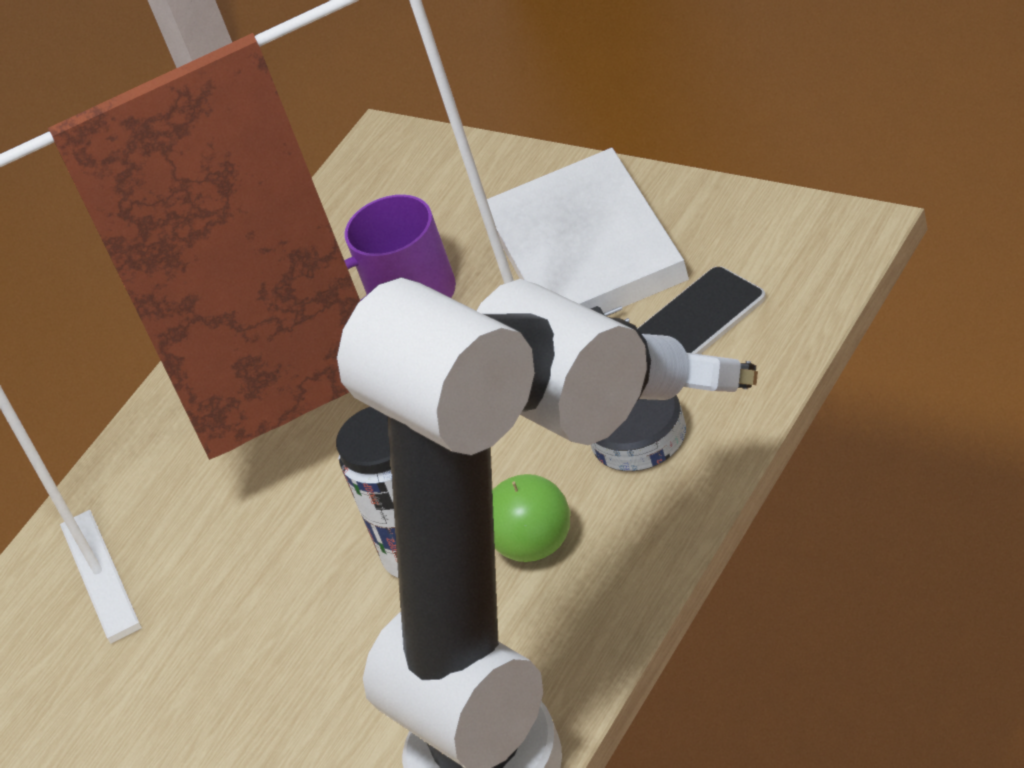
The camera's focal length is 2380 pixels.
The Euclidean distance from the mug at pixel (x=398, y=245) to the phone at pixel (x=706, y=310) measures 0.33 m.
The phone at pixel (x=706, y=310) is at a depth of 2.16 m.
The camera is separated from the mug at pixel (x=398, y=245) by 2.30 m.
From where the picture was taken, the spot at pixel (x=726, y=166) is about 3.59 m away.
